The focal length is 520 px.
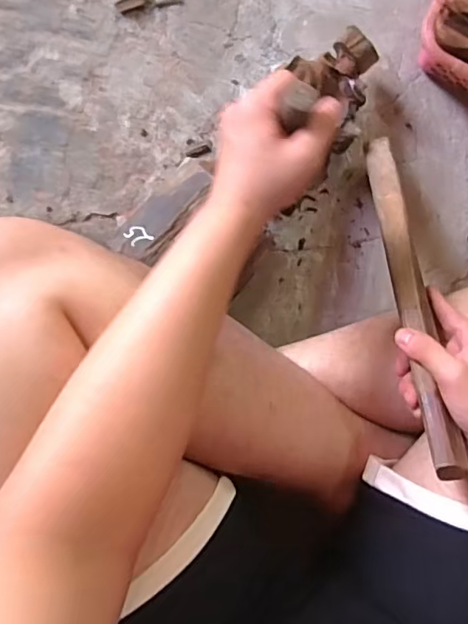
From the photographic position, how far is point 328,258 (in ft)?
1.956

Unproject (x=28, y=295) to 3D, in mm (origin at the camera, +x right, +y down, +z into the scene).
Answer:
(-130, -14, 360)

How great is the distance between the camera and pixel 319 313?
0.601m

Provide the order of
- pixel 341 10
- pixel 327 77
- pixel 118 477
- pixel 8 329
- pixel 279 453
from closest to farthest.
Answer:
pixel 118 477, pixel 8 329, pixel 279 453, pixel 327 77, pixel 341 10

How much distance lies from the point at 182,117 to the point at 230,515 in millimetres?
422

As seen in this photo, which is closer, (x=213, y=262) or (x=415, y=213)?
(x=213, y=262)

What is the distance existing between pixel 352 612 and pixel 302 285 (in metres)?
0.319

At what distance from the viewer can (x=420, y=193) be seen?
591 mm

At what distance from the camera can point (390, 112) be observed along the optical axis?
0.581m

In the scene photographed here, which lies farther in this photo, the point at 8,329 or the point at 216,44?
the point at 216,44

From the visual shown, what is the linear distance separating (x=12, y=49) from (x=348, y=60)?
14.95 inches

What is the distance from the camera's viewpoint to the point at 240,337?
461mm

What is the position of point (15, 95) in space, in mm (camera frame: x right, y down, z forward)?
(-241, -246, 598)

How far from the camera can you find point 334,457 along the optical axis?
47.9 centimetres

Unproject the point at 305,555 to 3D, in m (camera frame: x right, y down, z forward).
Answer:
(0.061, 0.196, 0.443)

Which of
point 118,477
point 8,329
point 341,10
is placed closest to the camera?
point 118,477

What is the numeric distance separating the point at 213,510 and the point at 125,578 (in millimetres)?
129

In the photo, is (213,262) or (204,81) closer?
(213,262)

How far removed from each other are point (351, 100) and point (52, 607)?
481 mm

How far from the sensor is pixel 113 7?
0.589 m

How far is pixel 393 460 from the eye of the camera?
1.575 feet

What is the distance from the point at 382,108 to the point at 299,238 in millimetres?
187

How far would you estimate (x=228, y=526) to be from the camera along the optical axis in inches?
17.72
